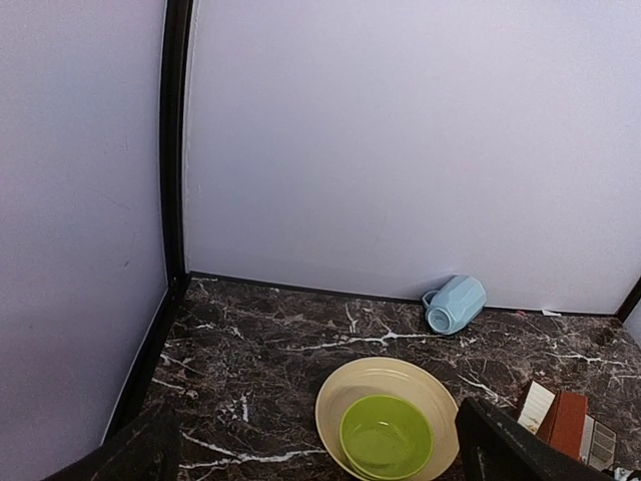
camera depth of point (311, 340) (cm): 52.0
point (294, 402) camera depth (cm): 41.8
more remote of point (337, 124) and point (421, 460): point (337, 124)
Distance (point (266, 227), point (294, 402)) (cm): 29.0
